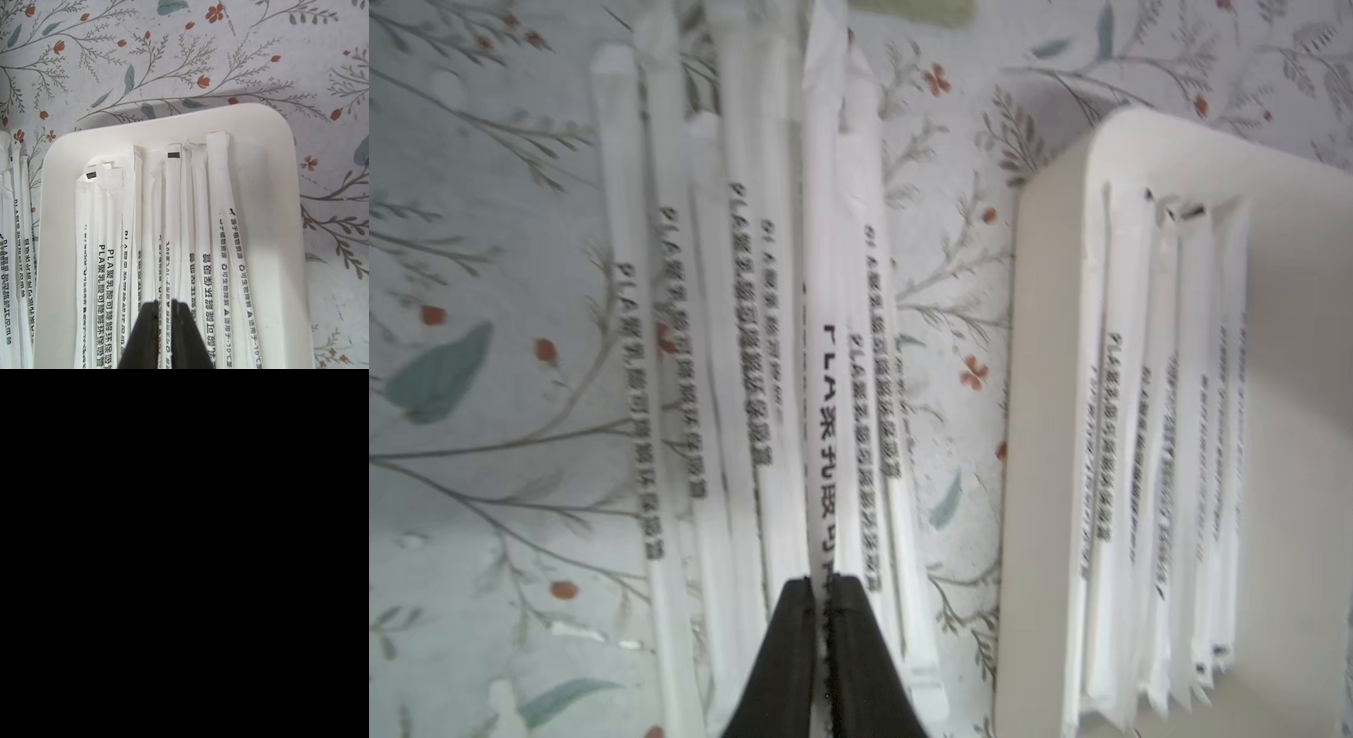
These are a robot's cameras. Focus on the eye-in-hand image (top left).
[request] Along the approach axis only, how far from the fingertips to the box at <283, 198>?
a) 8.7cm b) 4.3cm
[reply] a
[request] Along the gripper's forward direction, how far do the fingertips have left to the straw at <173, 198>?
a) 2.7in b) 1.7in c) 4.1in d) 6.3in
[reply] c
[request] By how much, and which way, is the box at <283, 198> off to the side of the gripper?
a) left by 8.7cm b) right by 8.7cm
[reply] b
